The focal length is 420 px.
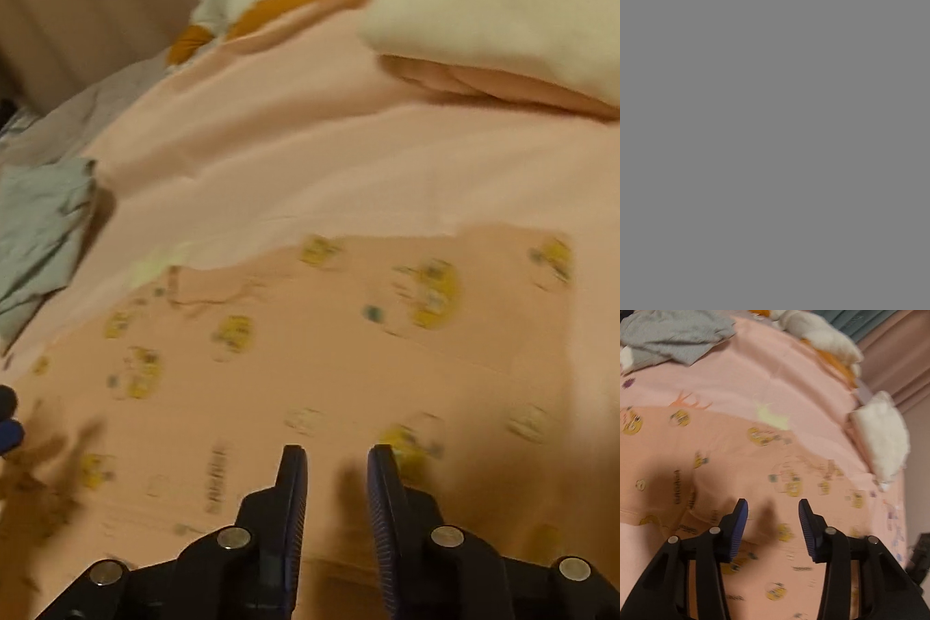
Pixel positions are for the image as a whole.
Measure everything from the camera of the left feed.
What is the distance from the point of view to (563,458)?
0.363ft

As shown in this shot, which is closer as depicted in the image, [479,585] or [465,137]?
[479,585]

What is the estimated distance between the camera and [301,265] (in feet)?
0.759

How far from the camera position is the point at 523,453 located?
0.119m

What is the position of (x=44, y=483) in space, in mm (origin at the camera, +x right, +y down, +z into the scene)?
(-183, 111, 226)

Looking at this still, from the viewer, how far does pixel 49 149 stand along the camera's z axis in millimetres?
800

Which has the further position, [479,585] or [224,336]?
[224,336]

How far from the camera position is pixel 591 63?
0.175 metres

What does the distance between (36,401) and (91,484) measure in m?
0.140

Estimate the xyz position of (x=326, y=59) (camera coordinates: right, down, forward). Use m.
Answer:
(0.012, -0.224, 0.329)

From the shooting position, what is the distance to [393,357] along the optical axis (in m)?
0.169

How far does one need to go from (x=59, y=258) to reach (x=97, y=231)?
0.063 meters

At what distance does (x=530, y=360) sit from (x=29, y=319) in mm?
513

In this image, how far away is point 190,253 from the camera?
0.313 metres

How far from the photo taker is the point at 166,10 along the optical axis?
93.6 centimetres

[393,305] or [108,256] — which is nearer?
[393,305]

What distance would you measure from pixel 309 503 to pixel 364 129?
0.281 metres
